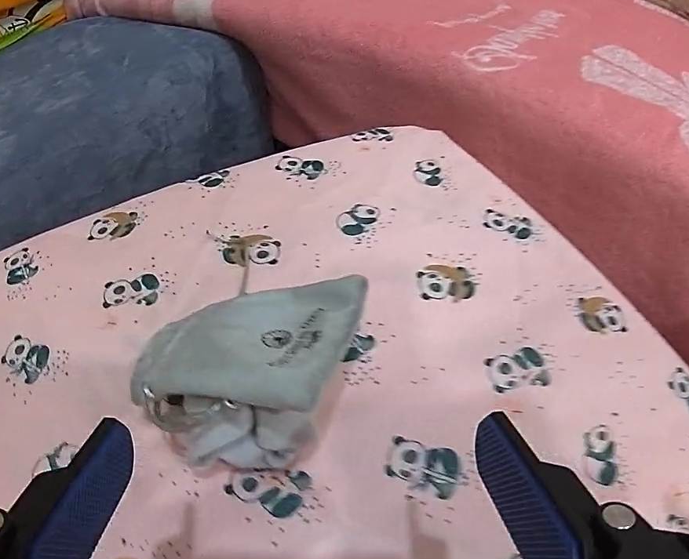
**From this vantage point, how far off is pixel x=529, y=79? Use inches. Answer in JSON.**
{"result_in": 14.9}

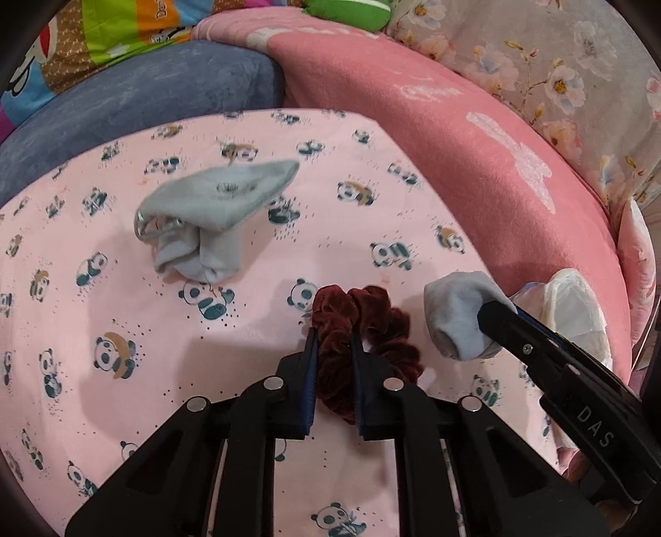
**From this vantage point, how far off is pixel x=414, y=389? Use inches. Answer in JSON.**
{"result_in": 3.0}

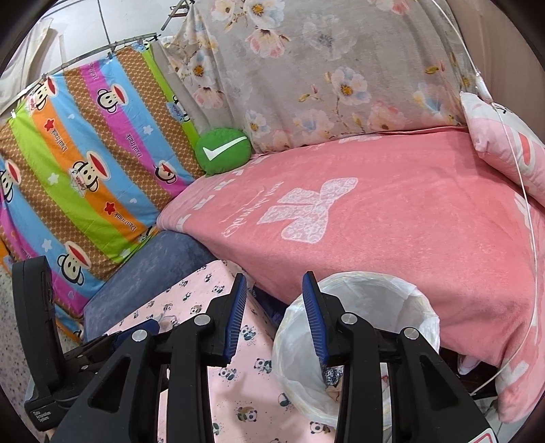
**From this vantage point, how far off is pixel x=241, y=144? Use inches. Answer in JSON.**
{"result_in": 47.2}

